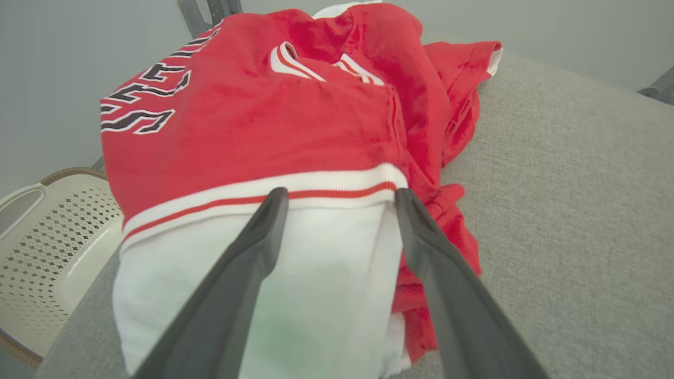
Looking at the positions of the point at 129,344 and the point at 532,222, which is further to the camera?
the point at 532,222

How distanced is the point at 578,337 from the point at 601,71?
24.71 inches

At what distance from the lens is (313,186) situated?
10.8 cm

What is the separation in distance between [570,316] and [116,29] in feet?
2.401

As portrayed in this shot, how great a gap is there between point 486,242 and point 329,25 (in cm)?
21.0

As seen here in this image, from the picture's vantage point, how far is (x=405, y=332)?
120 mm

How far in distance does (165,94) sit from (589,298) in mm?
300

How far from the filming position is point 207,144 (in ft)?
0.419

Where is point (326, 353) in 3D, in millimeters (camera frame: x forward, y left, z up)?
(98, 4, -60)

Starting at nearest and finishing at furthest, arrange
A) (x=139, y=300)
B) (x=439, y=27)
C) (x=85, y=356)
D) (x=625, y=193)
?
(x=139, y=300)
(x=85, y=356)
(x=625, y=193)
(x=439, y=27)

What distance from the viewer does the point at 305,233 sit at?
10.2cm

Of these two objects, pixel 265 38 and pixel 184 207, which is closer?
pixel 184 207

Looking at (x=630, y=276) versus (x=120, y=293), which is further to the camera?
(x=630, y=276)

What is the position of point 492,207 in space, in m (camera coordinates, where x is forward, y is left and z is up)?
(0.178, -0.104, -0.012)

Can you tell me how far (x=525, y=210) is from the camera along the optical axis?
0.177 meters

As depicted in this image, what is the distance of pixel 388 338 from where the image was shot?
0.112m

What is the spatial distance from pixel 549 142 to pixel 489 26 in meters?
0.449

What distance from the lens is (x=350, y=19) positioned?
0.219 metres

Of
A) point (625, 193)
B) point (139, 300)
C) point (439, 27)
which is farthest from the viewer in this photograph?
point (439, 27)

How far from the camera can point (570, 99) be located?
240 mm

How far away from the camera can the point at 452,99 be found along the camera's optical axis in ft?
0.551

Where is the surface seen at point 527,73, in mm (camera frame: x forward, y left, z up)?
(259, -190, 116)
